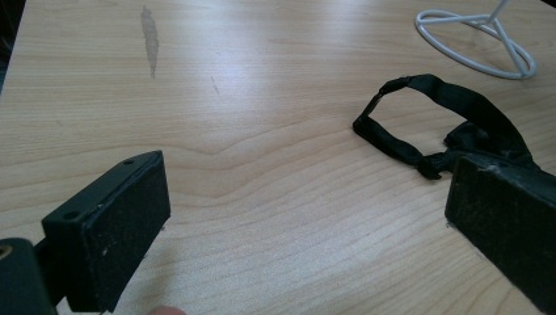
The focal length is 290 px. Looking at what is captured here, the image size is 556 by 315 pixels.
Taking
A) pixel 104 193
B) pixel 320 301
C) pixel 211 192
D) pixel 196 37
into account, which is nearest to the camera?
pixel 104 193

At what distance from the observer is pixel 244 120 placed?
0.162 meters

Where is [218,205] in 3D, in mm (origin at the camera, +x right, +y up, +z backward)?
(-26, -21, -125)

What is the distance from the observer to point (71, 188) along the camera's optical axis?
11.6 cm

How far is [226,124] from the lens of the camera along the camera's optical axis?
0.157 metres

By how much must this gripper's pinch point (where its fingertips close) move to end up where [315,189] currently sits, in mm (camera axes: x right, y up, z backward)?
(9, -14, -30)

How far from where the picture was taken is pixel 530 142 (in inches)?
8.31

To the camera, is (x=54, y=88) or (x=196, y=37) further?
(x=196, y=37)

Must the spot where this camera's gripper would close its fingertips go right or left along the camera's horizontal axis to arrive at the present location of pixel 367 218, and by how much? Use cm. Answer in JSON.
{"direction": "right", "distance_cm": 3.3}

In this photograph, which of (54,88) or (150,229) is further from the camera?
(54,88)

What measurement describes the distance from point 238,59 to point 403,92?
0.417 feet

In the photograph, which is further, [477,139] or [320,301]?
[477,139]

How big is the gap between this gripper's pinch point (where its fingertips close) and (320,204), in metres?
0.034

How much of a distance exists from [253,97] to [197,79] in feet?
0.120

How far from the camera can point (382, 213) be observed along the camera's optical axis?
140 mm

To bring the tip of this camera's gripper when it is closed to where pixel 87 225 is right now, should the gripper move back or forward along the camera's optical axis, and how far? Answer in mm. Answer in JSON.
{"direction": "back", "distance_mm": 56}

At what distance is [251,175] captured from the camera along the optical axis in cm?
13.9

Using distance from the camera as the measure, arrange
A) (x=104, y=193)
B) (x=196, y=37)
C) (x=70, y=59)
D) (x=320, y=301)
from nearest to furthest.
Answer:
(x=104, y=193) → (x=320, y=301) → (x=70, y=59) → (x=196, y=37)

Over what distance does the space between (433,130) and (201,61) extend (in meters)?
0.164

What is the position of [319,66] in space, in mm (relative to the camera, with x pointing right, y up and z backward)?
(31, 70, -216)

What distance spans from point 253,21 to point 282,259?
0.201 metres

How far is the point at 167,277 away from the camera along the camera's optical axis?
102 mm

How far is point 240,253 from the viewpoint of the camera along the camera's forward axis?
4.46 inches

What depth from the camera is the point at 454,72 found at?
261mm

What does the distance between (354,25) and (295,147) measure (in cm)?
18.9

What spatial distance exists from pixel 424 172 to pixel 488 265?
5.4cm

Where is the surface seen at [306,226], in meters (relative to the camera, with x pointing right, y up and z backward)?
(0.012, -0.031, -0.127)
